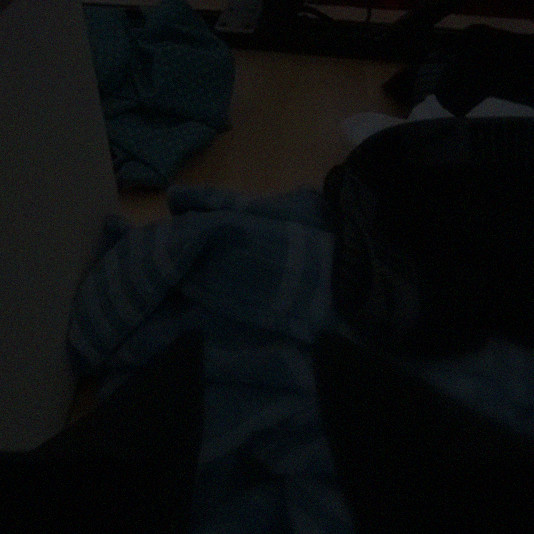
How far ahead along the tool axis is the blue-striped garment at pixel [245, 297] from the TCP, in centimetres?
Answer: 9.4 cm
